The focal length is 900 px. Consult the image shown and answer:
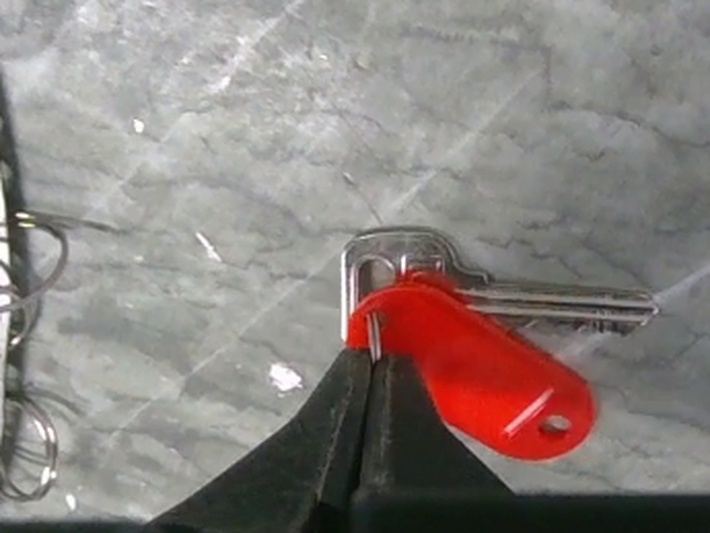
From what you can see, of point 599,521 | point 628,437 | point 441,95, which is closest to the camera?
point 599,521

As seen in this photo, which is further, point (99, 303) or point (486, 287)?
point (99, 303)

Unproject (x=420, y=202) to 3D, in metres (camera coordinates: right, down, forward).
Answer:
(0.011, -0.011, 0.149)

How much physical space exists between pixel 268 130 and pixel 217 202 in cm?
1.8

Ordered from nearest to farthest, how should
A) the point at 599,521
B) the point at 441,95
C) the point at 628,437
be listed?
1. the point at 599,521
2. the point at 441,95
3. the point at 628,437

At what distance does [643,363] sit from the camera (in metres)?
0.152

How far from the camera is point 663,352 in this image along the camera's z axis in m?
0.150

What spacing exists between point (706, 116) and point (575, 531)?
111mm

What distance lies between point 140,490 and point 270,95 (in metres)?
0.099

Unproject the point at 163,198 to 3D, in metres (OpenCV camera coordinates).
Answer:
(-0.034, -0.012, 0.162)

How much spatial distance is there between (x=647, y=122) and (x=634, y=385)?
0.160ft

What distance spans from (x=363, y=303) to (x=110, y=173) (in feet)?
0.169

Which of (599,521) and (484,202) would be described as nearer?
(599,521)

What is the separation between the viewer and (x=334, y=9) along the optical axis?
0.449 ft

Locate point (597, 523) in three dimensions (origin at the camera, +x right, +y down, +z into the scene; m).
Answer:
(0.009, 0.010, 0.033)

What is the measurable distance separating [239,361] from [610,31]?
3.64 inches

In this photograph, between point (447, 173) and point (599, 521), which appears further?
point (447, 173)

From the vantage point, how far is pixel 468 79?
136 mm

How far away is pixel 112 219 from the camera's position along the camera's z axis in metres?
0.167

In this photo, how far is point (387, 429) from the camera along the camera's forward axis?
0.103m

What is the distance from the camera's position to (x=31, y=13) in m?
0.151

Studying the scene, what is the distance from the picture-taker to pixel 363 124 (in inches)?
5.70

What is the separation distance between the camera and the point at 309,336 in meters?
0.168
